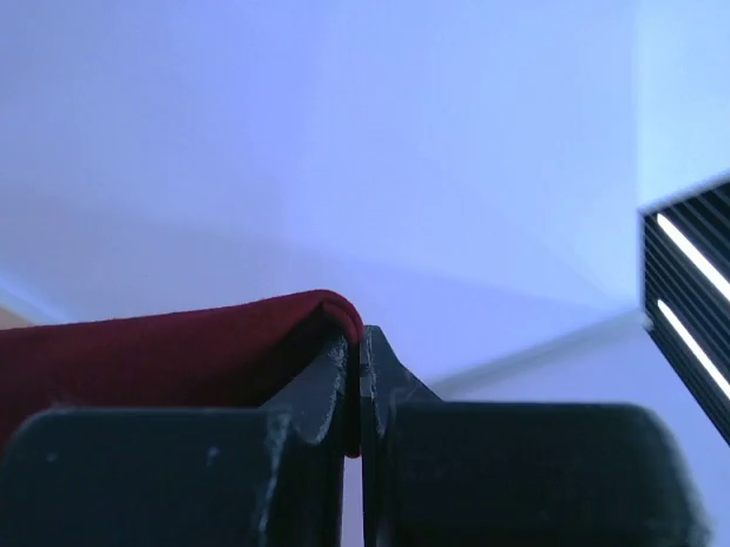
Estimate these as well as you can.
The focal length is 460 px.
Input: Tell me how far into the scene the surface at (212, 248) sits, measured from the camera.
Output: 70.1 cm.
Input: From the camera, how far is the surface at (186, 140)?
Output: 57.4 cm.
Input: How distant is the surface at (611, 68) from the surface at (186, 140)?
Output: 54.8 cm.
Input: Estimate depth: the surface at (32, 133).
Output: 53.2 cm.
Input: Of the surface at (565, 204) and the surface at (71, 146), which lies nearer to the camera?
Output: The surface at (71, 146).
